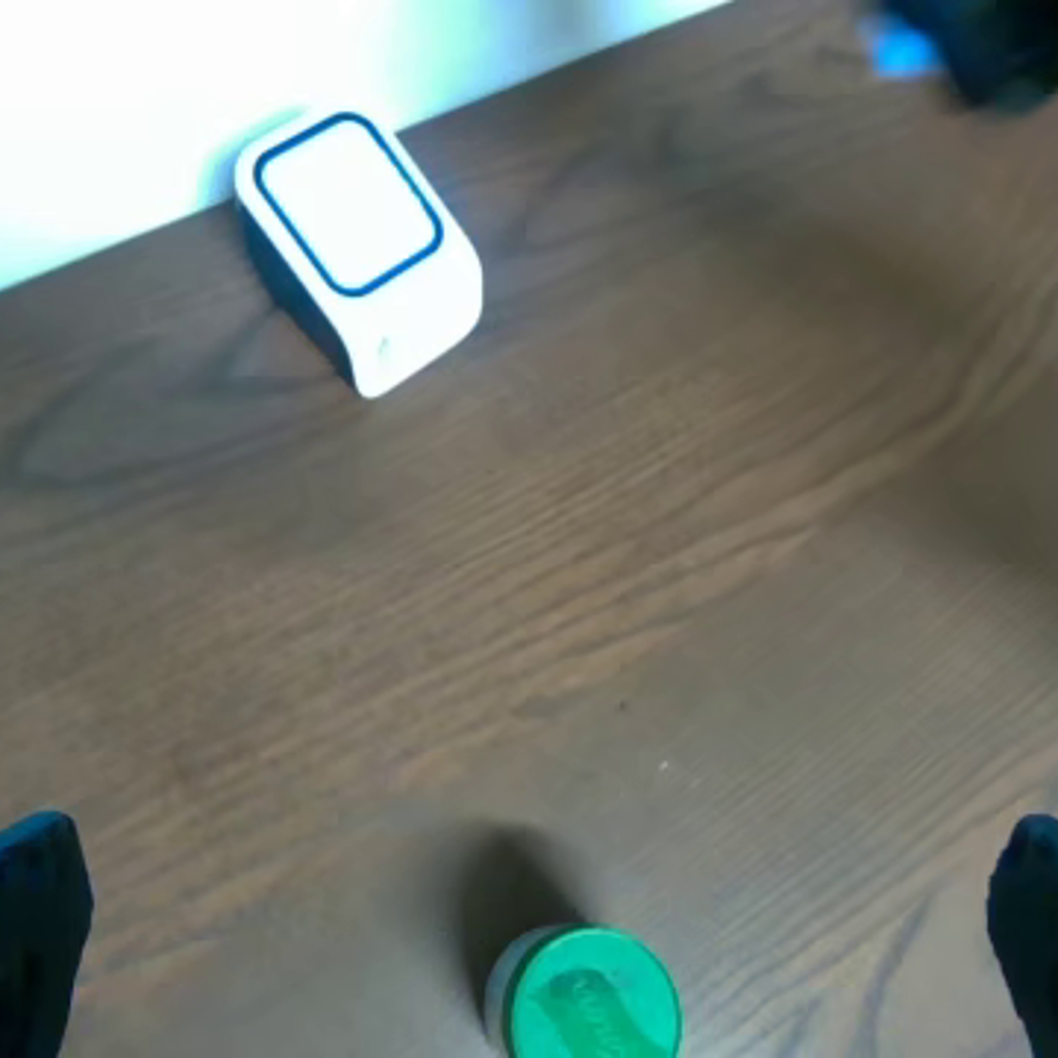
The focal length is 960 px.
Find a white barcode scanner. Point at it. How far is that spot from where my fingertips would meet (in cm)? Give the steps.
Where the fingertips would meet: pixel (523, 868), depth ≈ 9.5 cm
White barcode scanner: pixel (360, 245), depth ≈ 48.0 cm
Ahead = object depth - fingertip depth = 48.0 - 9.5 = 38.5 cm
Right of the fingertips ≈ -8.6 cm
Down from the fingertips ≈ -17.7 cm
Distance = sqrt(ahead^2 + right^2 + down^2) = sqrt(38.5^2 + (-8.6)^2 + (-17.7)^2) = 43.2 cm
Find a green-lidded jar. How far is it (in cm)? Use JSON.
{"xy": [580, 988], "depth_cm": 35.7}
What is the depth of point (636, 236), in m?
0.60
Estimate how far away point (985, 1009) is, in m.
0.46
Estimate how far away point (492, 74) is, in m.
0.61
